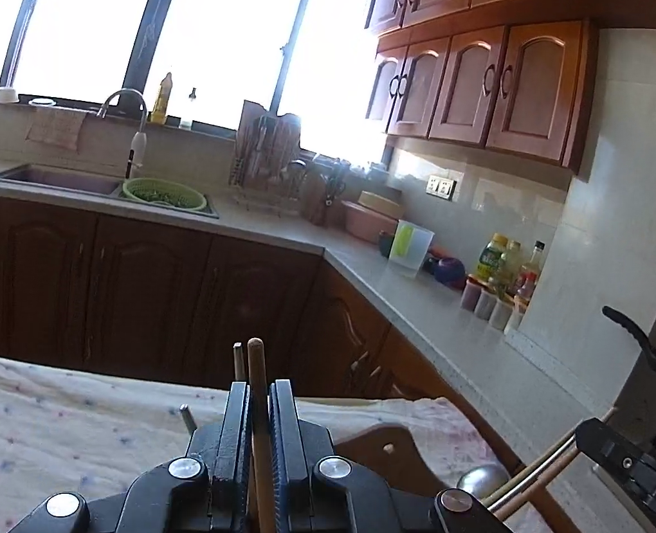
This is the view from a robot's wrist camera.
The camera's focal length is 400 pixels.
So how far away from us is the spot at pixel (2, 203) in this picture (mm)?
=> around 871 mm
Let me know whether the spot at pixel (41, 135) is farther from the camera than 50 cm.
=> yes
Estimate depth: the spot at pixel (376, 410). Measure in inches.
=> around 21.6 in
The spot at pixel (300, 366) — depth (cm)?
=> around 126.7 cm
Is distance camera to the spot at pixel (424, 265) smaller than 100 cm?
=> no
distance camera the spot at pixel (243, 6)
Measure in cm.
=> around 158.7 cm
